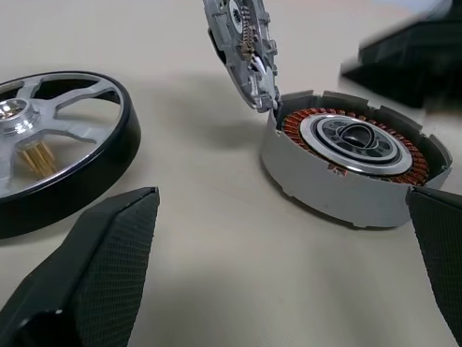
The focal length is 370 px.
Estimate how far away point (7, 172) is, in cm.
12.5
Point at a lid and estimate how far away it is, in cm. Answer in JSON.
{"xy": [238, 17], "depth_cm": 17.0}
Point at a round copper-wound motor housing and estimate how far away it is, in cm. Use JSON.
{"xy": [364, 200], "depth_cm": 16.2}
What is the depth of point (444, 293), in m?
0.08
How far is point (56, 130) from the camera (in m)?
0.14
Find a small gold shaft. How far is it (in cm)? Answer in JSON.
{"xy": [38, 155], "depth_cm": 14.5}
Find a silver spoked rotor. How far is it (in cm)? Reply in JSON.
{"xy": [358, 146], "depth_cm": 18.3}
